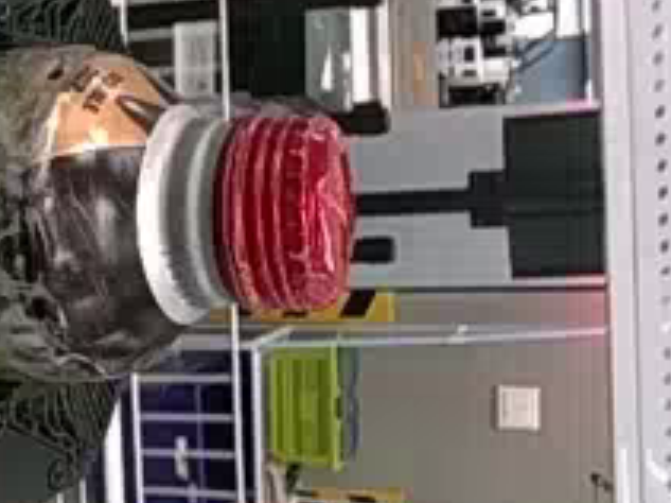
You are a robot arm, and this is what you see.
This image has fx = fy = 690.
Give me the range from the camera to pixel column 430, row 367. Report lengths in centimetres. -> around 210.7 centimetres
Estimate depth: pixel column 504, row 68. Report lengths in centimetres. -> around 870.2 centimetres
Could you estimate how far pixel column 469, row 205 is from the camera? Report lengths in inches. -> around 51.0 inches
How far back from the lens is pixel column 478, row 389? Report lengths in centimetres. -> around 206.4 centimetres
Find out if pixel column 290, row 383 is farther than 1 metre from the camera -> yes
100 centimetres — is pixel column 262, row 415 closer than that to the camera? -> no
